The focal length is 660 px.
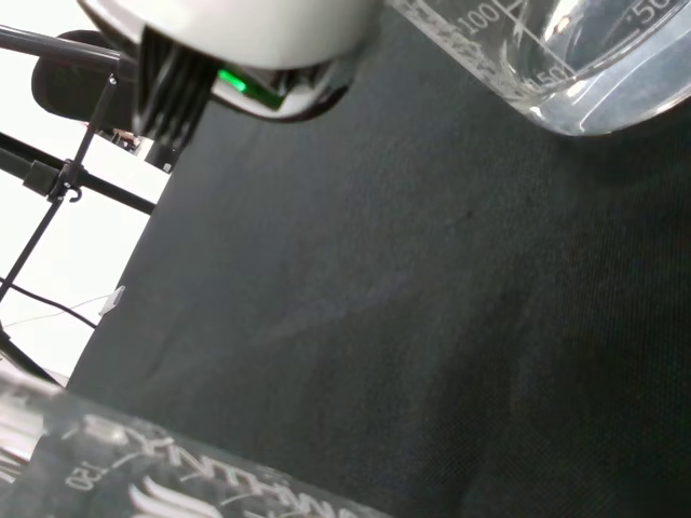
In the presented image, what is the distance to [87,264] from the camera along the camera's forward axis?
8.167 ft

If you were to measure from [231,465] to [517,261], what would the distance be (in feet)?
0.256

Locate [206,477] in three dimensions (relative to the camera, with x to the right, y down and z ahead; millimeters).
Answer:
(-16, 25, 75)

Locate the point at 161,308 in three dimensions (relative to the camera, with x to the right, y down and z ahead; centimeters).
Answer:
(-10.8, 2.8, 38.3)

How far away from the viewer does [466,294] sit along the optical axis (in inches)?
5.73

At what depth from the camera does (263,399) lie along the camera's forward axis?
0.207 meters

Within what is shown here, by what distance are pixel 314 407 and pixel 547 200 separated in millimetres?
83

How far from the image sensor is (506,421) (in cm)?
11.7

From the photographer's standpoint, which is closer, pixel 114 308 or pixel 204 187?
pixel 204 187

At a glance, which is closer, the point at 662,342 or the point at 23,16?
the point at 662,342

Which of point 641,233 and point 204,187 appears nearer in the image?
point 641,233

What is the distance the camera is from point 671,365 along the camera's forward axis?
0.316 ft

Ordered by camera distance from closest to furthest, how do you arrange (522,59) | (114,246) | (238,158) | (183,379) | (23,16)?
(522,59) < (183,379) < (238,158) < (23,16) < (114,246)

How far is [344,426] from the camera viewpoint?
0.160 meters

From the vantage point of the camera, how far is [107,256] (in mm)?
2522

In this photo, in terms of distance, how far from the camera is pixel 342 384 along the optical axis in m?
0.171

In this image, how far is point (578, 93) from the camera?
0.401 ft

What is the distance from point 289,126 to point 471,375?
237 mm

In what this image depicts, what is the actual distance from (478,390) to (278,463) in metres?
0.074

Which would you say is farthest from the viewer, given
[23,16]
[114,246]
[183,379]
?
[114,246]

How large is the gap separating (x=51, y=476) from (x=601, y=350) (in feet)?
0.271

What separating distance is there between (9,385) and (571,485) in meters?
0.079

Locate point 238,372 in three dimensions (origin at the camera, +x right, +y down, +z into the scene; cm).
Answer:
(-3.9, 4.0, 23.6)
